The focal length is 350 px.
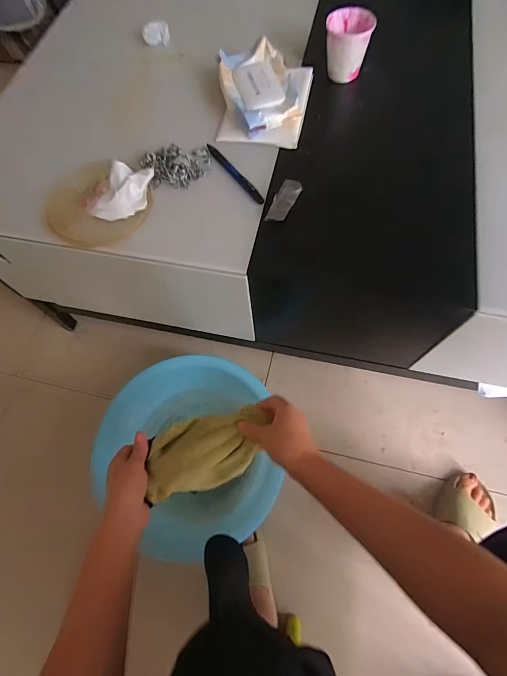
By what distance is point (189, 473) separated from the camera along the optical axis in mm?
473

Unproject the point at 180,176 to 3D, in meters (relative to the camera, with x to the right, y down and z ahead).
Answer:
(-0.104, -0.229, 0.497)

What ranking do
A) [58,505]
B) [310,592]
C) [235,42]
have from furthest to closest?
[58,505]
[310,592]
[235,42]

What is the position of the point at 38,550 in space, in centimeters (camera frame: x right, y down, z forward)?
(-67.5, 66.5, 110.0)

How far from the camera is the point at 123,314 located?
2.228 ft

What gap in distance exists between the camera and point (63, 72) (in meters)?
0.596

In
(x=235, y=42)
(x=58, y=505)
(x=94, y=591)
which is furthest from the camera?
(x=58, y=505)

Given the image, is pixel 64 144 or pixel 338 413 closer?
pixel 64 144

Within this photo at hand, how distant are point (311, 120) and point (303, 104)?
1.08 inches

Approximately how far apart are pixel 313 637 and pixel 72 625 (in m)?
0.552

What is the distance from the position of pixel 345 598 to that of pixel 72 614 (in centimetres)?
56.7

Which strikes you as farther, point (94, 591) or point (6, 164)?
point (6, 164)

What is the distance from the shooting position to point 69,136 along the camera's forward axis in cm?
59.5

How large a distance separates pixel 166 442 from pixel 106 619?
0.672 ft

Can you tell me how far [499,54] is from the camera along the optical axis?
2.605 ft

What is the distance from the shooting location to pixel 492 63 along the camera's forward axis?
800 mm

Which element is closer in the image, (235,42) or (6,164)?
(6,164)

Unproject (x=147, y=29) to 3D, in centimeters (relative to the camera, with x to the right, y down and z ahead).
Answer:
(-18.5, -54.1, 61.5)

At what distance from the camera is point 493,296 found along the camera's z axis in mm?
810

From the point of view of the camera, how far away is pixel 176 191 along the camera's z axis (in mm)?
502

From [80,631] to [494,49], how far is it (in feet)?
4.098

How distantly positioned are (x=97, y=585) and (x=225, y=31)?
833mm

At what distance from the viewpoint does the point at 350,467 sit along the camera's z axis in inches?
29.65
